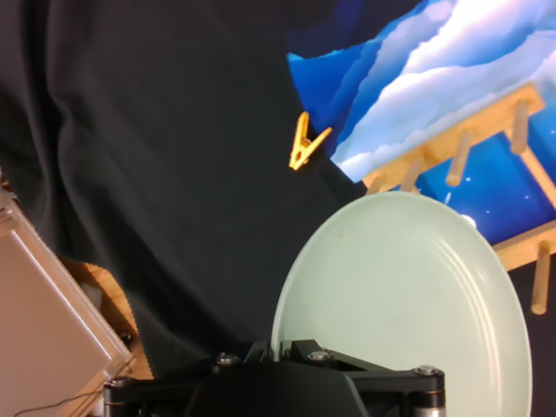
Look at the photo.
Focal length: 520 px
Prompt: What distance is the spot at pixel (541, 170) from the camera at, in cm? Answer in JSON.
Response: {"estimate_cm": 41.8}

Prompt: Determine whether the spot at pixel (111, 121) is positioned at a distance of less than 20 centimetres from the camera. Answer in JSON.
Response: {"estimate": false}

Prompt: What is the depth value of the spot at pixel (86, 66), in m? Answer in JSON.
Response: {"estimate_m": 0.566}

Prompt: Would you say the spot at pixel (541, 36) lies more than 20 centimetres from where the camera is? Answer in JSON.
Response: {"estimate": true}

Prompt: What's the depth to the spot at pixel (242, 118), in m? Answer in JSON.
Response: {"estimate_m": 0.521}

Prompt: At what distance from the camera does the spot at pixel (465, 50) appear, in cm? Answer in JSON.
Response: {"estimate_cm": 40.9}

